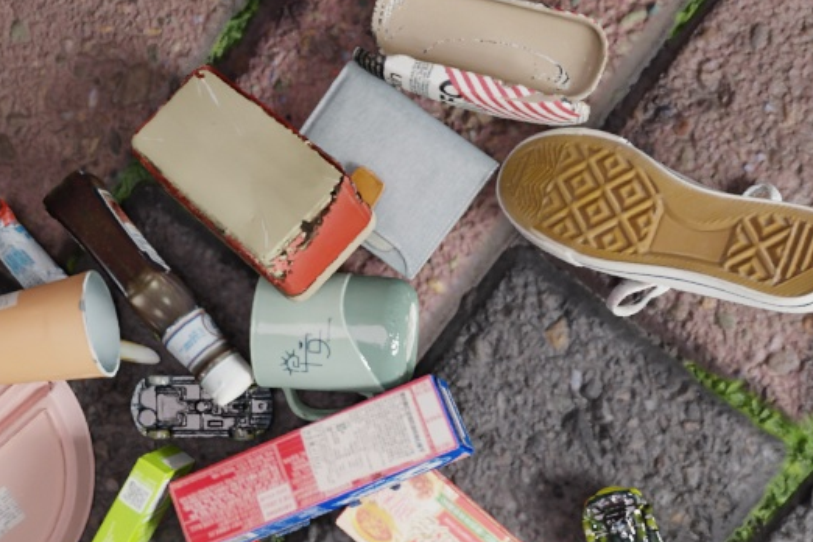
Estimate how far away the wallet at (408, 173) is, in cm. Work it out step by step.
Edge pixels: (311, 112), (458, 221)
Actual span ~ 12.9 cm
Span in pixels = sqrt((458 - 311)**2 + (221 - 112)**2) = 183 px
Focal length ~ 1430 px
Depth = focal length * actual span / span in pixels = 1430 * 12.9 / 183 = 100.8 cm
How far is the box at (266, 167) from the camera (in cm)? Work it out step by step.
Edge pixels: (167, 100), (345, 261)
Actual span ~ 16.3 cm
Span in pixels = sqrt((345 - 167)**2 + (261 - 100)**2) = 240 px
Depth = focal length * actual span / span in pixels = 1430 * 16.3 / 240 = 97.1 cm
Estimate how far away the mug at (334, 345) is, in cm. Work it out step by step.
Edge pixels: (249, 345), (418, 345)
Actual span ~ 11.9 cm
Span in pixels = 418 - 249 = 169 px
Depth = focal length * actual span / span in pixels = 1430 * 11.9 / 169 = 100.7 cm
